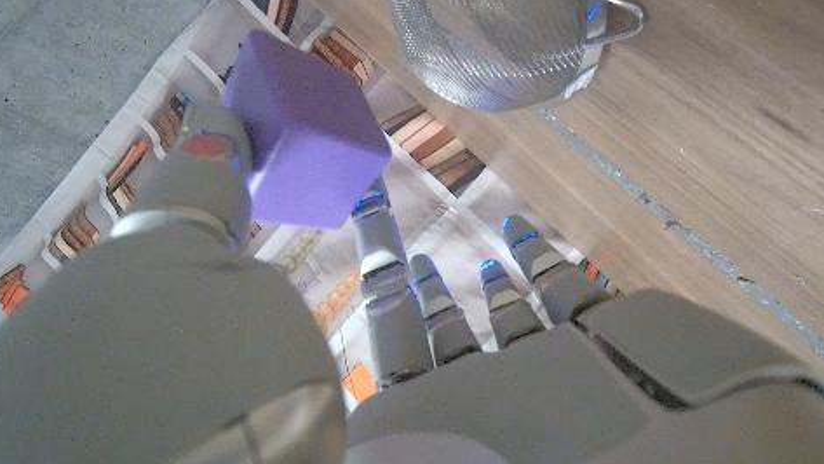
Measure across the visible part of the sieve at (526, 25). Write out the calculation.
Real span ≈ 12.2 cm
Endpoints: (394, 25), (641, 25)
Span in the image = 641 - 394 = 247 px
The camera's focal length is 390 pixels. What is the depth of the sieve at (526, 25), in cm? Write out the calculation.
Depth = focal length × real span / span in the image = 390 × 12.2 / 247 = 19.3 cm
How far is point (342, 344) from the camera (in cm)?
59.6
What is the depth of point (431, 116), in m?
0.630
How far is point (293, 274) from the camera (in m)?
0.638
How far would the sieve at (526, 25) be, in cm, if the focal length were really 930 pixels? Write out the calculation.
Depth = focal length × real span / span in the image = 930 × 12.2 / 247 = 45.9 cm
